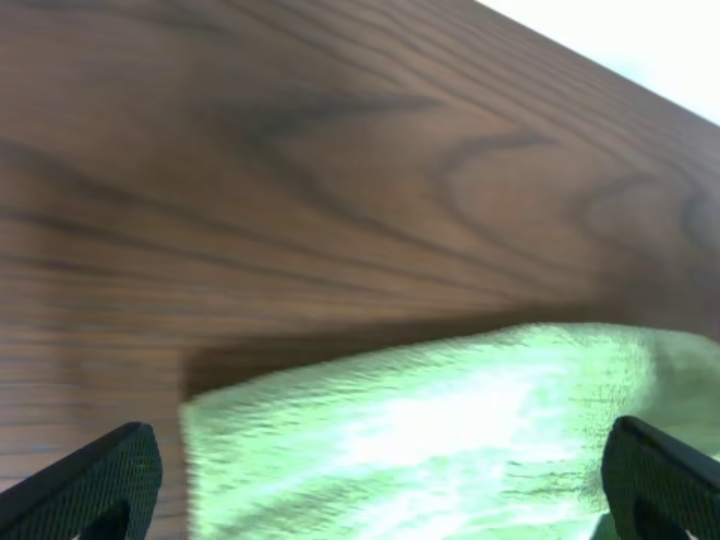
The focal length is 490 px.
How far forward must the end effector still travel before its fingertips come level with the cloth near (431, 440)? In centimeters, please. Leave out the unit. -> 8
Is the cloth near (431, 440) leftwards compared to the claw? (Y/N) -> N
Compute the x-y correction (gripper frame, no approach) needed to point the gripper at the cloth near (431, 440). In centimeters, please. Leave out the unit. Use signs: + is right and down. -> (2, 8)
